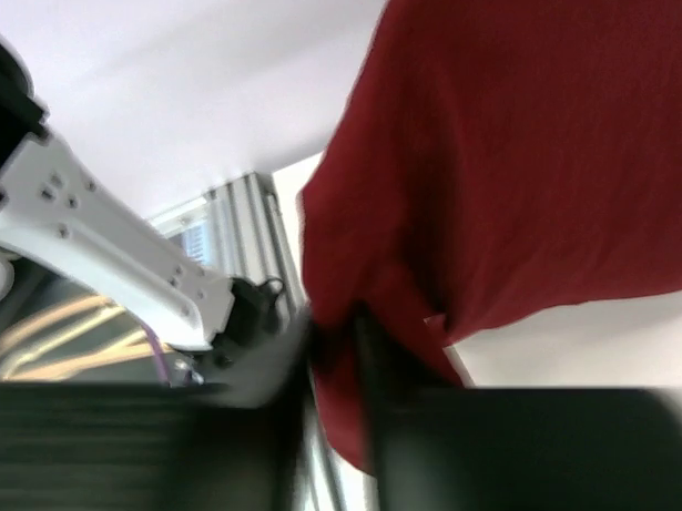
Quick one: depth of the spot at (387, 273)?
Around 5.3in.
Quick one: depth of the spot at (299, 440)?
Around 3.3in.
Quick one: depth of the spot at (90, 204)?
Around 10.5in.
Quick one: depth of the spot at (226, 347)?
Around 14.7in.
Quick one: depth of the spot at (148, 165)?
Around 24.1in.
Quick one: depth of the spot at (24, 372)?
Around 22.6in.
